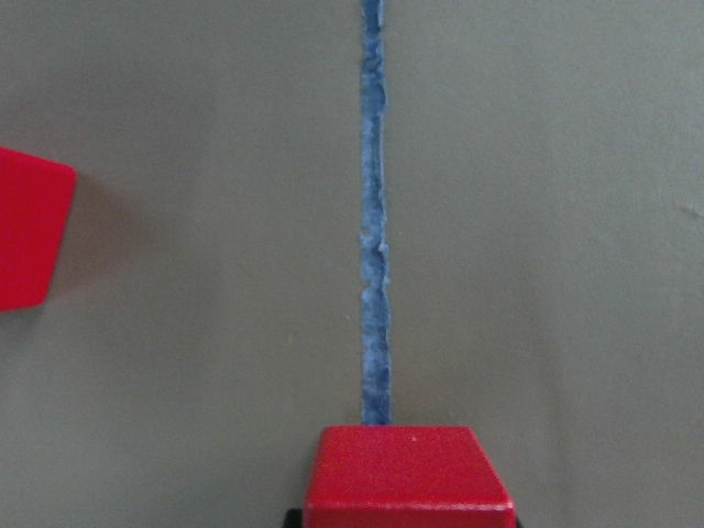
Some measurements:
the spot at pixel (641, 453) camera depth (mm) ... 174
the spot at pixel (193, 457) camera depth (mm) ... 178
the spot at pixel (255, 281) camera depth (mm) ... 176
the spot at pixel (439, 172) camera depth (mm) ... 174
